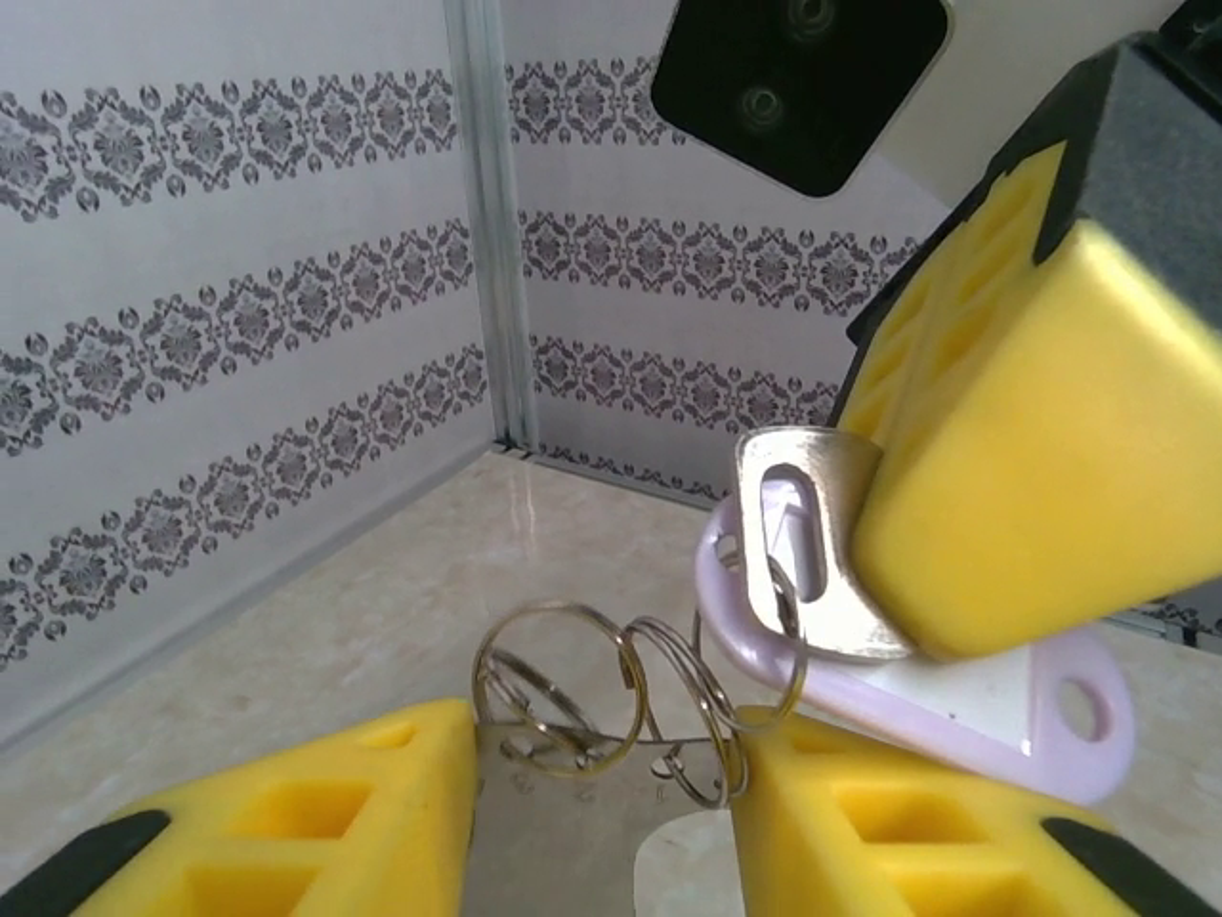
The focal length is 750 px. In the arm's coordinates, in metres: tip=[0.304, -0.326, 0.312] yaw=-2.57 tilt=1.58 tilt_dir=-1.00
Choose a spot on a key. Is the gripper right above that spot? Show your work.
Key: at (812, 543)
Going straight down, the gripper lands: below the picture
Gap right in the picture ≈ 0.022 m
Gap up in the picture ≈ -0.005 m, ignoring height (the point only appears above the landing spot because of the viewpoint)
Picture right, in the arm's axes = (cos(yaw), sin(yaw)) = (cos(-2.57), sin(-2.57)) = (-0.841, -0.541)
Picture up, in the arm's axes = (-sin(yaw), cos(yaw)) = (0.541, -0.841)
Move = gap right * picture right + gap up * picture up = 0.022 * (-0.841, -0.541) + (-0.005) * (0.541, -0.841) = (-0.021, -0.008) m
Goal = tip + move = (0.304, -0.326) + (-0.021, -0.008) = (0.283, -0.334) m
Length of the move = sqrt((-0.021)^2 + (-0.008)^2) = 0.022 m
Lined up (within 0.02 m)? 0.022 >= 0.02, so no
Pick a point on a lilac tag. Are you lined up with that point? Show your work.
Lilac tag: at (976, 717)
Going straight down, the gripper lands: below the picture
Gap right in the picture ≈ 0.036 m
Gap up in the picture ≈ -0.016 m, ignoring height (the point only appears above the landing spot because of the viewpoint)
Picture right, in the arm's axes = (cos(yaw), sin(yaw)) = (cos(-2.57), sin(-2.57)) = (-0.841, -0.541)
Picture up, in the arm's axes = (-sin(yaw), cos(yaw)) = (0.541, -0.841)
Move = gap right * picture right + gap up * picture up = 0.036 * (-0.841, -0.541) + (-0.016) * (0.541, -0.841) = (-0.039, -0.006) m
Goal = tip + move = (0.304, -0.326) + (-0.039, -0.006) = (0.265, -0.332) m
Length of the move = sqrt((-0.039)^2 + (-0.006)^2) = 0.039 m
Lined up (within 0.02 m)? 0.039 >= 0.02, so no
